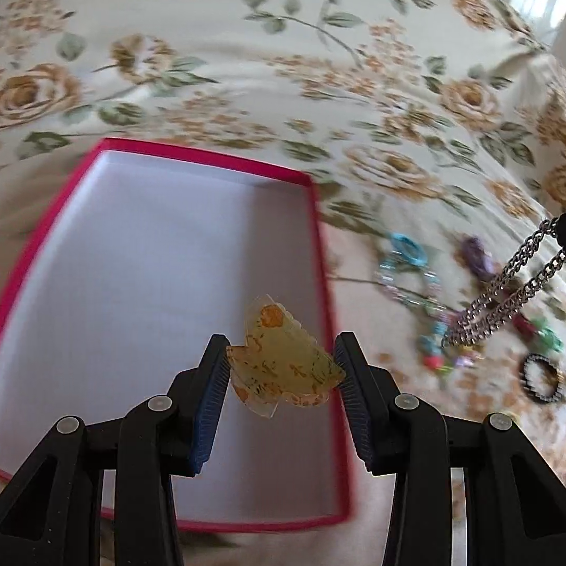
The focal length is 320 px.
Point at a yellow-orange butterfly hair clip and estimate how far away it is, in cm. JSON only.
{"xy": [283, 365], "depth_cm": 10.6}
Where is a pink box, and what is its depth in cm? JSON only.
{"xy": [320, 237], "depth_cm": 25.2}
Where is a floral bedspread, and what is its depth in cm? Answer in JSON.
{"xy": [226, 34], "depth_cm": 40.8}
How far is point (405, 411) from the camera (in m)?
0.073
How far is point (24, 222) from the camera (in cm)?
21.7
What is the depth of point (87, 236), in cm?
22.1
